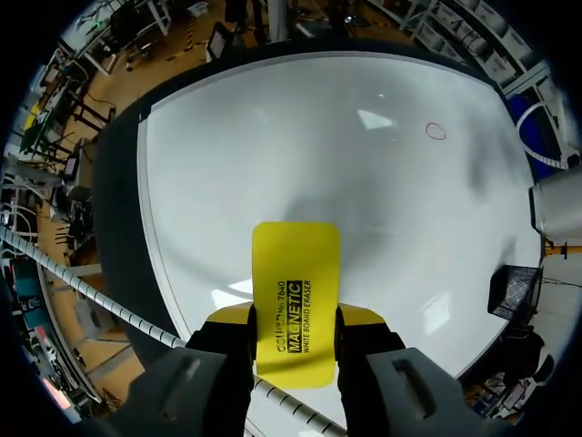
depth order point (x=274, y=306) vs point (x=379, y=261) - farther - point (x=379, y=261)
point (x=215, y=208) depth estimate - 0.17 m
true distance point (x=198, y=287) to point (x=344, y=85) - 0.28 m
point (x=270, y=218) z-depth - 0.17 m
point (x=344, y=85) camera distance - 0.18 m
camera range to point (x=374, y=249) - 0.17 m
